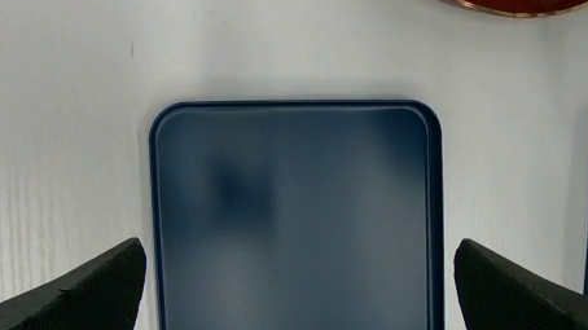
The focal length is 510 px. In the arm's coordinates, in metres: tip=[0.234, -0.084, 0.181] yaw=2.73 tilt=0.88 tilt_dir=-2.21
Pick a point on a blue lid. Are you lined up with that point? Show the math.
Blue lid: at (284, 133)
Where the gripper would land if lowered vertically: (230, 212)
Error right in the picture ≈ 0.033 m
Error up in the picture ≈ 0.048 m
Picture right, in the arm's axes = (cos(yaw), sin(yaw)) = (cos(2.73), sin(2.73)) = (-0.916, 0.400)
Picture up, in the arm's axes = (-sin(yaw), cos(yaw)) = (-0.400, -0.916)
Move = error right · picture right + error up · picture up = 0.033 · (-0.916, 0.400) + 0.048 · (-0.400, -0.916) = (-0.049, -0.031) m
Goal = tip + move = (0.234, -0.084) + (-0.049, -0.031) = (0.185, -0.115) m
Length of the move = √((-0.049)² + (-0.031)²) = 0.058 m
Lined up (within 0.02 m)? 0.058 ≥ 0.02, so no
